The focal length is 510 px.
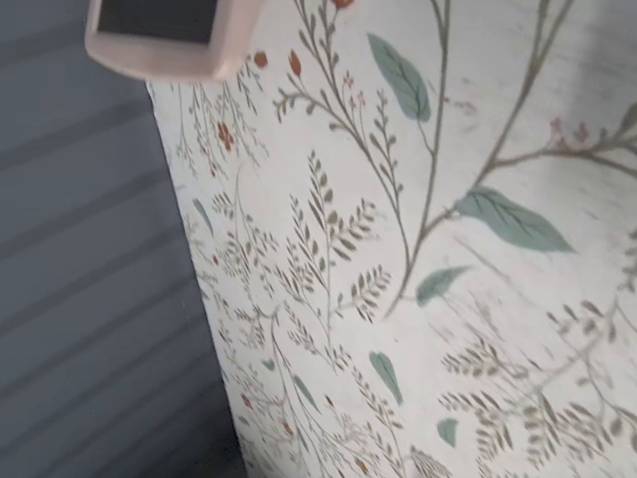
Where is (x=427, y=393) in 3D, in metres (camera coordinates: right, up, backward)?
(0.053, -0.070, -0.245)

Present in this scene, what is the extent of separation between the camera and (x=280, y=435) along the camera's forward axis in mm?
467

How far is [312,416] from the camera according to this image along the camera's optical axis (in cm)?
37.5

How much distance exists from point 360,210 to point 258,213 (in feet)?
0.303

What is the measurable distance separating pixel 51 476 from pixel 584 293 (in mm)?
501

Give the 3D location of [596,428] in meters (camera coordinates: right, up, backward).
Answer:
(0.098, -0.062, -0.171)

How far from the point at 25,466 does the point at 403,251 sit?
0.416 m

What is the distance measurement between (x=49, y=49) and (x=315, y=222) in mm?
178

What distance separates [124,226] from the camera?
39.2 centimetres

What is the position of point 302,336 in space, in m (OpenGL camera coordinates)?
(-0.009, -0.058, -0.327)

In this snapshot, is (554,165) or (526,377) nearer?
(554,165)

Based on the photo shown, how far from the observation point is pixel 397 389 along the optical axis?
265 millimetres

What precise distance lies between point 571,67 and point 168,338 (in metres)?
0.444

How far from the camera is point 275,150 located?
0.253 metres

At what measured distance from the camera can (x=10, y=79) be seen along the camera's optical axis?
294 millimetres

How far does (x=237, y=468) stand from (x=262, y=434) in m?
0.252

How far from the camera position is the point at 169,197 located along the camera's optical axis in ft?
1.330

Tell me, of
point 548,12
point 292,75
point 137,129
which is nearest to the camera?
point 548,12

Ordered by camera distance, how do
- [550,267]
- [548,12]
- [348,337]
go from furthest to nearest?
[348,337], [550,267], [548,12]

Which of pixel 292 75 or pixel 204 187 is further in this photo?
pixel 204 187

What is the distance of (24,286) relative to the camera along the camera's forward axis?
36.4 centimetres

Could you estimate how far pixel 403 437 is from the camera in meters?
0.285

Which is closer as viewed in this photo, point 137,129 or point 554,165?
point 554,165
